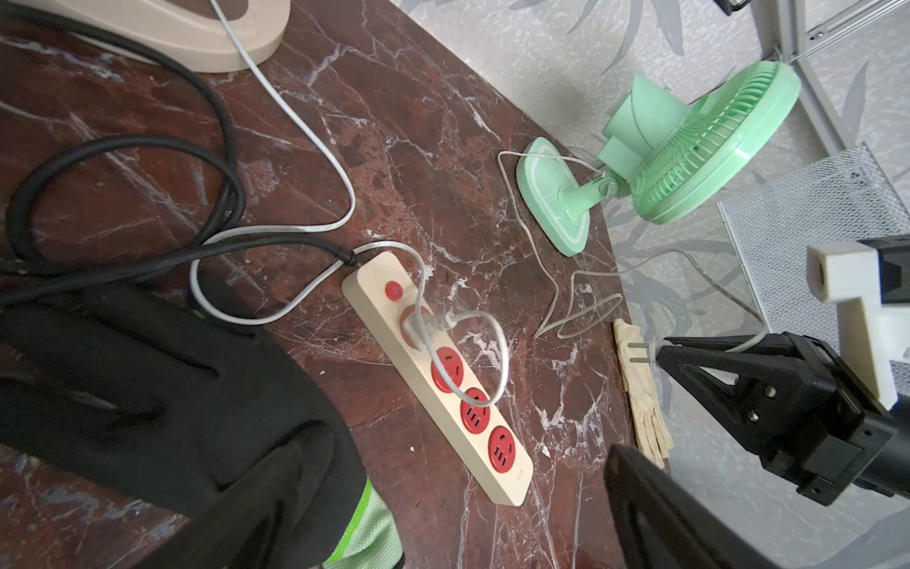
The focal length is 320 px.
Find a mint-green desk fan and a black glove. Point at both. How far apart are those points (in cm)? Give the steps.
Mint-green desk fan: at (677, 149), depth ~ 42.4 cm
Black glove: at (210, 394), depth ~ 17.8 cm
Gap in the image plane ~ 49.1 cm
Depth gap = 42.4 - 17.8 = 24.6 cm
Total distance = sqrt(gap in the image plane**2 + depth gap**2) = sqrt(49.1**2 + 24.6**2) = 54.9 cm
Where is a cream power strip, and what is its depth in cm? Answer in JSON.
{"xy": [380, 289], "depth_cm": 26.0}
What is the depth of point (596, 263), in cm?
65.8
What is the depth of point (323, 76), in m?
0.320
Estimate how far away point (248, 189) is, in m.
0.241
